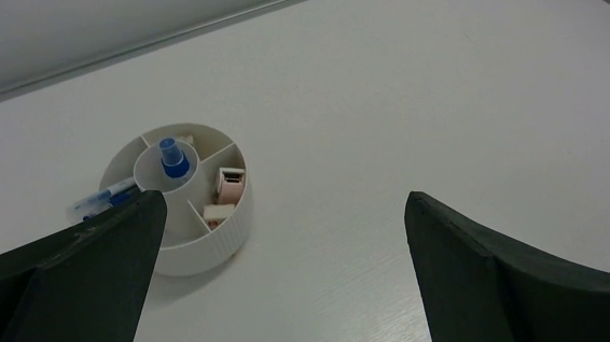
What lateral offset separates the blue-capped bottle located at (x=178, y=168) from the gripper's fingertips?
Options: 0.10 m to the left | 0.10 m to the right
-> 0.10 m to the left
Quick check: fingertips to the blue-capped bottle located at (x=178, y=168), along the approach axis, how far?
Options: 0.15 m | 0.10 m | 0.07 m | 0.05 m
-> 0.15 m
